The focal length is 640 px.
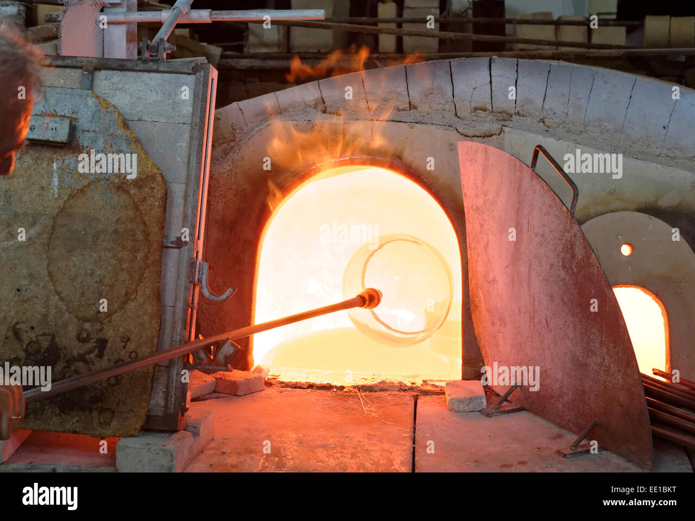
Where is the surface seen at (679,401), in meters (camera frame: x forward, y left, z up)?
(4.08, -2.12, -0.90)

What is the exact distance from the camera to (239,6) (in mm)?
8450

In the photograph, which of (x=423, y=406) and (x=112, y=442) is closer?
(x=112, y=442)

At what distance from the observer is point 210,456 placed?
148 inches

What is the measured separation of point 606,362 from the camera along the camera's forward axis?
372cm

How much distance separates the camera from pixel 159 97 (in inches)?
152

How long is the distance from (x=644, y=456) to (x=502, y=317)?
134cm

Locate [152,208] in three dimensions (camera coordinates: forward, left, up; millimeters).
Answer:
(3734, 1137, 301)

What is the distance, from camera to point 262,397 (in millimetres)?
4869

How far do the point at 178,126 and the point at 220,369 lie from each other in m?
1.60

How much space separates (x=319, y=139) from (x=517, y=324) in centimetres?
215

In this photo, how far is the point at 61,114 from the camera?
3.80 meters

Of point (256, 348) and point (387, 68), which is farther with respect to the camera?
point (256, 348)

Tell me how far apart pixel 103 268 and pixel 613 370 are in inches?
119

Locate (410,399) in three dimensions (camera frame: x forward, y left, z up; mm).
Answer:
(4877, -483, -1064)

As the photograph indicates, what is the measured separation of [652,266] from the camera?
15.7 feet

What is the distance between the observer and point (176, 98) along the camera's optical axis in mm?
3841

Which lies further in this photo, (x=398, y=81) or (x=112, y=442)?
(x=398, y=81)

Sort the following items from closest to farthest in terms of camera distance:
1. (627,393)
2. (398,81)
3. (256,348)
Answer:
(627,393), (398,81), (256,348)

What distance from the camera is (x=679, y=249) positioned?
4.75 meters

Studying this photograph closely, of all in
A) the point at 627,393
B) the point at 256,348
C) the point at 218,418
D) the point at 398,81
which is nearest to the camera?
the point at 627,393

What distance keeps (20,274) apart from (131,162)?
914mm

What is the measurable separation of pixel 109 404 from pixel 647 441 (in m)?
3.05
